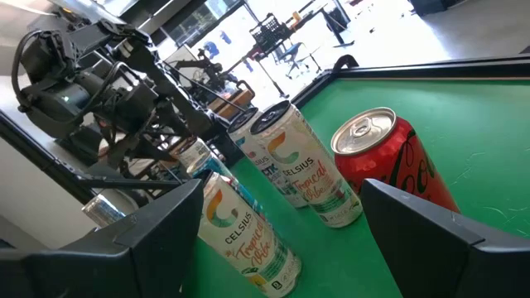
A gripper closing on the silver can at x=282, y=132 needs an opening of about 53 millimetres.
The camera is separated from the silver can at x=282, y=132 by 279 millimetres.
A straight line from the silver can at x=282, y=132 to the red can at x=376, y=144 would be 105 millimetres long.
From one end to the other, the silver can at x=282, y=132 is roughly 165 millimetres.
